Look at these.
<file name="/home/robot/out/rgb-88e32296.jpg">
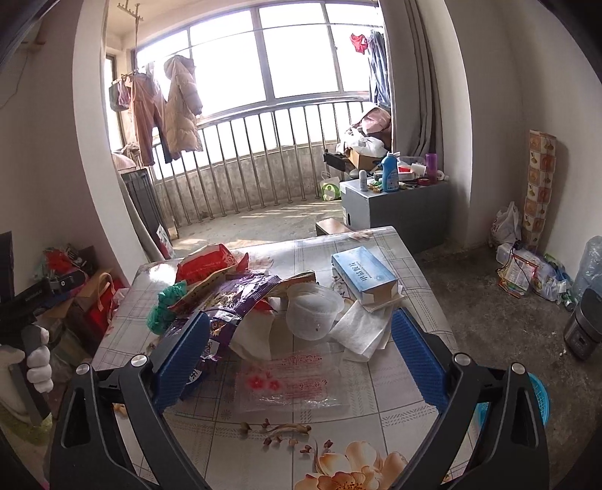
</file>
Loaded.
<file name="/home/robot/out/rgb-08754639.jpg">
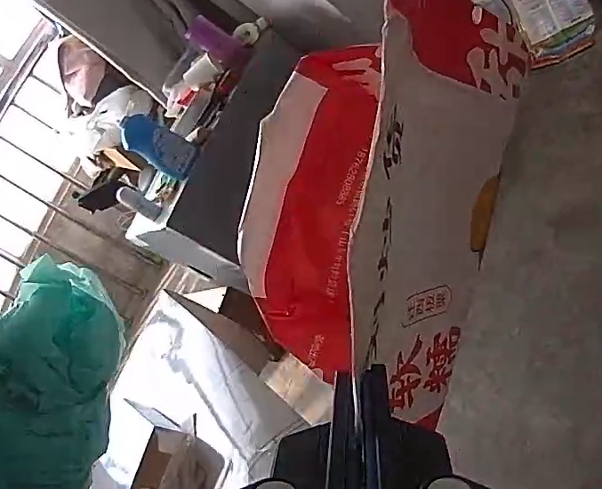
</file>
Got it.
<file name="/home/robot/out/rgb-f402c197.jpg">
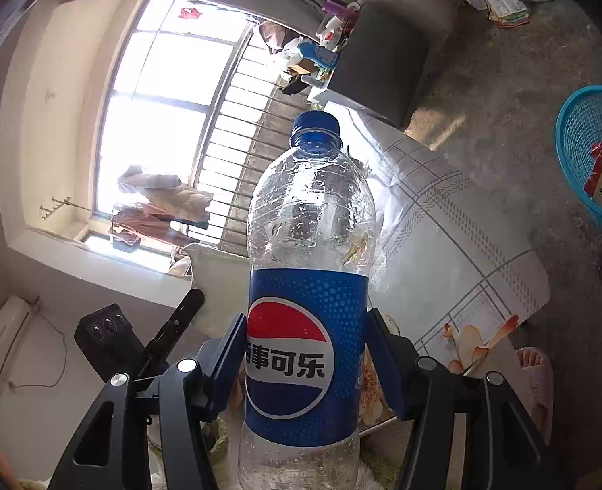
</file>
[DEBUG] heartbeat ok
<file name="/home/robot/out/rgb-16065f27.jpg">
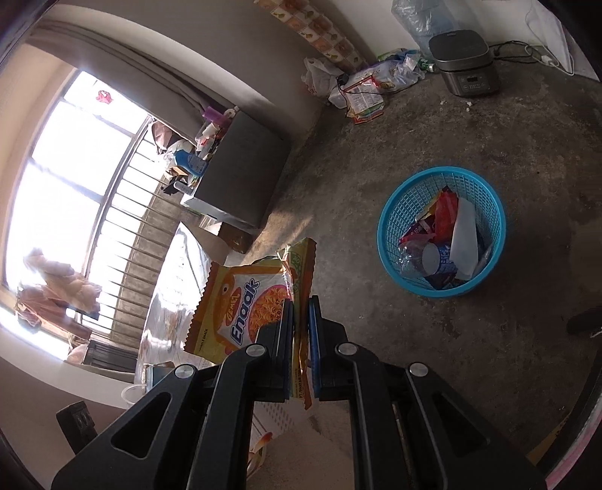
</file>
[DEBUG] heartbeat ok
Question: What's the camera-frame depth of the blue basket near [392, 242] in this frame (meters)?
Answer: ~0.45m

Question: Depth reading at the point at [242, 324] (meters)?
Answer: ~0.14m

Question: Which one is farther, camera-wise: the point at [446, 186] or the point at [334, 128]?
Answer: the point at [334, 128]

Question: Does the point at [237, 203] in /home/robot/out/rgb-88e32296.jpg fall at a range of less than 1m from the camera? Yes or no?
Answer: no

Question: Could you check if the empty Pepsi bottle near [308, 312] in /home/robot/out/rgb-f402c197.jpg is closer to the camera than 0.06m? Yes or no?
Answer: no

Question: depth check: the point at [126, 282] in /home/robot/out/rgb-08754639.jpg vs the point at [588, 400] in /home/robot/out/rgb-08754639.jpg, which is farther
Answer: the point at [126, 282] in /home/robot/out/rgb-08754639.jpg

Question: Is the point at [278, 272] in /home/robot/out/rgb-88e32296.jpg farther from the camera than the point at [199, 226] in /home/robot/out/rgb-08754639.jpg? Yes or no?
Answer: no

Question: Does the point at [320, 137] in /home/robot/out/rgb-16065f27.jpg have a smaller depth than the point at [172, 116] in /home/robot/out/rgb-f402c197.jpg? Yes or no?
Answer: yes

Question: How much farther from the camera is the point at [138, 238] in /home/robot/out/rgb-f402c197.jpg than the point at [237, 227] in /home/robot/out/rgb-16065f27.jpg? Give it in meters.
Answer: 0.86m

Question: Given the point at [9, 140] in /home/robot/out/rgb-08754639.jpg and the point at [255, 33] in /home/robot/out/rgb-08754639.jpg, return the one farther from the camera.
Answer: the point at [9, 140] in /home/robot/out/rgb-08754639.jpg

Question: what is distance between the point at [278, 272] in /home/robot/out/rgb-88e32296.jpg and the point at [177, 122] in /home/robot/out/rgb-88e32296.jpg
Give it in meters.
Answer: ~1.65m

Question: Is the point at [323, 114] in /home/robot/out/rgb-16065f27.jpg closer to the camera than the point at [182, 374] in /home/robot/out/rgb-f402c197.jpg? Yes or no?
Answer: no

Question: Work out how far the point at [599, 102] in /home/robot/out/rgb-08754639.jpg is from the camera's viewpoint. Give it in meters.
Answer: ~0.86m

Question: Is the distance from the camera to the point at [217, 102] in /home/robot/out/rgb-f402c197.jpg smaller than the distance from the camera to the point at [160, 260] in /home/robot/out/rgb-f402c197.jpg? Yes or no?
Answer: yes

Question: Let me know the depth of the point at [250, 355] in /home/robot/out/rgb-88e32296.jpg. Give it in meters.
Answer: ~0.28m

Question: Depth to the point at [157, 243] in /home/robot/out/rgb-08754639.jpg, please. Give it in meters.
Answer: ~1.30m

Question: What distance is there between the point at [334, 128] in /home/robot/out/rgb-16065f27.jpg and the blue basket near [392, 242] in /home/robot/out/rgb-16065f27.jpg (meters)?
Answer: ~0.89m

